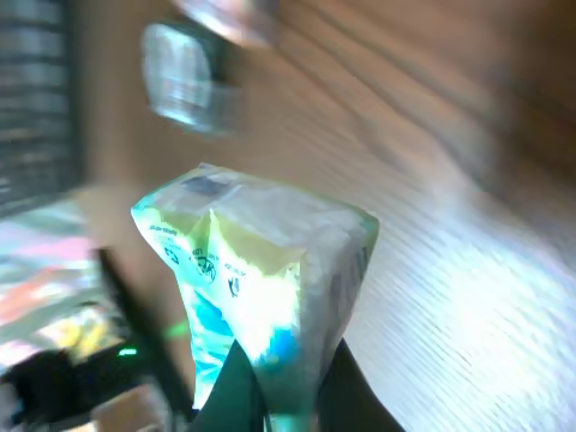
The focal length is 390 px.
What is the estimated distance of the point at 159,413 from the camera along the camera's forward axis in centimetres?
47.2

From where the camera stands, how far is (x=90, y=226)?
0.670 m

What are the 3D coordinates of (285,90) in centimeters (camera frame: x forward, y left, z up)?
(20.4, 0.2, 6.6)

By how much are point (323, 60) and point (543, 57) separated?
90 millimetres

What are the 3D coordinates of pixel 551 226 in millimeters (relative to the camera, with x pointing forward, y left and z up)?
(124, -83, -3)

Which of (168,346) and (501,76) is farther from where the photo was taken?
(168,346)

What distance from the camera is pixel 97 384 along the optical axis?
466mm

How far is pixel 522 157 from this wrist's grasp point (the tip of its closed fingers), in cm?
9.9

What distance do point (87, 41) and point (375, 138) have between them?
0.415 meters

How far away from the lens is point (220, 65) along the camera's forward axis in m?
0.222

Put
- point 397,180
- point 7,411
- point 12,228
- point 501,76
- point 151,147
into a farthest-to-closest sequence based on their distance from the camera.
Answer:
1. point 12,228
2. point 7,411
3. point 151,147
4. point 397,180
5. point 501,76

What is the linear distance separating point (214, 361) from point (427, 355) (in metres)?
0.109

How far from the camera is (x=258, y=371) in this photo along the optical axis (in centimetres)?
7.5

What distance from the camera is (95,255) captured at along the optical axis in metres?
0.623

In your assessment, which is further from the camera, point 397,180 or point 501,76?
point 397,180

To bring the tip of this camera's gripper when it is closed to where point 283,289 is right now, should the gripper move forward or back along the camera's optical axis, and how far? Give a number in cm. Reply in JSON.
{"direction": "back", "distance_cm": 2.3}

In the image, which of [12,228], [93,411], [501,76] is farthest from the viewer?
[12,228]

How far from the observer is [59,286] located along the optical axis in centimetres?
105.0

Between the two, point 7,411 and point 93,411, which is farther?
point 93,411

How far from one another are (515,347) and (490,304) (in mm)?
17

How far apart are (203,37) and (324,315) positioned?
0.188 meters

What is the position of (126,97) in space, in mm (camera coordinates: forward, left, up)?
(387, 163, 120)

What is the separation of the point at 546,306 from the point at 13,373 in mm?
517

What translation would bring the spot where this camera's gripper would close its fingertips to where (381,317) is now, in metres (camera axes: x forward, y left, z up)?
(0.095, -0.048, -0.015)

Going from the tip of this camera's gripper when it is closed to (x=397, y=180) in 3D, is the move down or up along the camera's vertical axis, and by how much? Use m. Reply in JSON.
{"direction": "up", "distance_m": 0.049}

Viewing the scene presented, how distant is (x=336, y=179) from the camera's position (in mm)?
191

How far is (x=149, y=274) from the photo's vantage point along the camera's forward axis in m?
0.465
